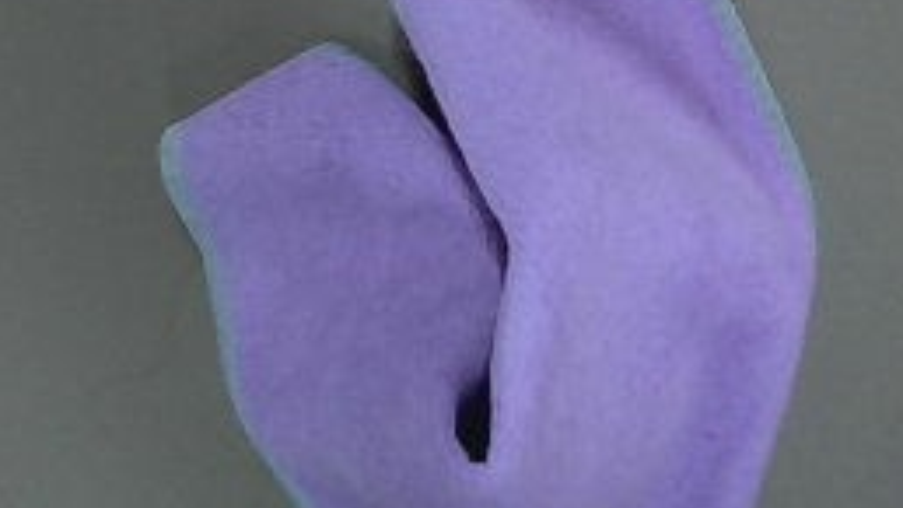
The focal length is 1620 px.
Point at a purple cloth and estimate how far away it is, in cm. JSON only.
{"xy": [561, 278], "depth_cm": 30.8}
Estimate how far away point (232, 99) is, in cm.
37.1
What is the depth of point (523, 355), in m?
0.300
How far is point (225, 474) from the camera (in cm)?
40.3
